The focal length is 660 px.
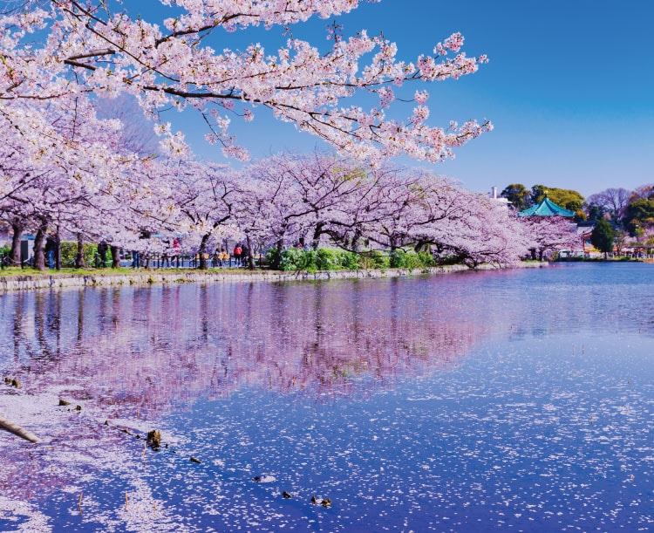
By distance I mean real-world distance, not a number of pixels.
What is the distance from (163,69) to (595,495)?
5285 millimetres

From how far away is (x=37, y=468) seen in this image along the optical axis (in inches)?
162

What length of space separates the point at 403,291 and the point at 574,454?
673 inches

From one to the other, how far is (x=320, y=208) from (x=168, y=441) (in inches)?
1201

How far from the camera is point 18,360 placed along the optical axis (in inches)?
309

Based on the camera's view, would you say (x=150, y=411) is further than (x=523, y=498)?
Yes

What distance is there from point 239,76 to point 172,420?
3.58m

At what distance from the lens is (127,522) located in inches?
129

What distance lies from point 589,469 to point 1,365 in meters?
6.44

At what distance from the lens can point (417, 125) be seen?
7.73m

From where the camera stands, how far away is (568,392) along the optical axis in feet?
20.4

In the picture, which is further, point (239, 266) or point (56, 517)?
point (239, 266)

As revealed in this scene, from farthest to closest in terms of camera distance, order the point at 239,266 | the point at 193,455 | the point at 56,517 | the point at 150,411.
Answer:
1. the point at 239,266
2. the point at 150,411
3. the point at 193,455
4. the point at 56,517

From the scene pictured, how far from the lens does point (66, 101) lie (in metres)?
10.0

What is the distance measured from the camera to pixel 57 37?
712cm

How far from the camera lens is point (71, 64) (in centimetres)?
684

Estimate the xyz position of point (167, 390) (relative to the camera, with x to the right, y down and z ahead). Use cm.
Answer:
(-152, 118, 629)

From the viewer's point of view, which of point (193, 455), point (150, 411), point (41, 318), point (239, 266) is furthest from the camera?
point (239, 266)

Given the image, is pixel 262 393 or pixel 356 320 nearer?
pixel 262 393

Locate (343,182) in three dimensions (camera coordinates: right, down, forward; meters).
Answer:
(0.87, -4.49, 35.28)

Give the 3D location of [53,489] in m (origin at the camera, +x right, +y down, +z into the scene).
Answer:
(-1.55, 1.27, 3.73)

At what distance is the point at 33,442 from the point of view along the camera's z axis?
4.64 m

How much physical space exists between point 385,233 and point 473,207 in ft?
29.9
